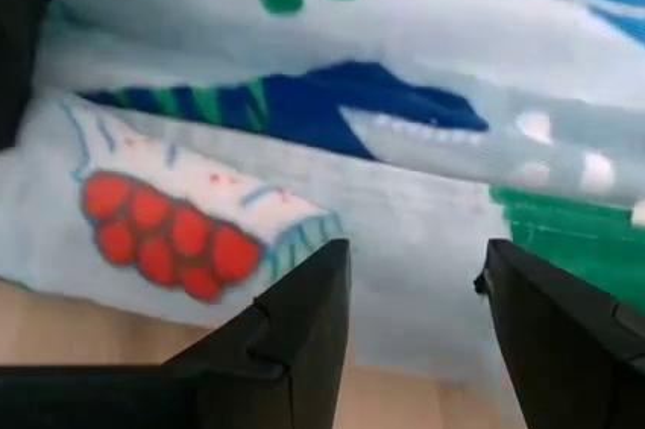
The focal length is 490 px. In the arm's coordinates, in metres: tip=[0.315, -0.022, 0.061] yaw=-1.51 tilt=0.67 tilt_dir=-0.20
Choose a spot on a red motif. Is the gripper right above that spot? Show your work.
Red motif: pixel (188, 250)
Where the gripper would land: (369, 285)
Gap right in the picture ~ -0.058 m
Gap up in the picture ~ 0.007 m
Picture right, in the arm's axes = (cos(yaw), sin(yaw)) = (cos(-1.51), sin(-1.51)) = (0.061, -0.998)
Picture up, in the arm's axes = (-sin(yaw), cos(yaw)) = (0.998, 0.061)
Move = gap right * picture right + gap up * picture up = -0.058 * (0.061, -0.998) + 0.007 * (0.998, 0.061) = (0.003, 0.058) m
Goal = tip + move = (0.315, -0.022) + (0.003, 0.058) = (0.318, 0.036) m
Length of the move = sqrt(0.003**2 + 0.058**2) = 0.058 m
Lined up (within 0.02 m)? 0.058 >= 0.02, so no
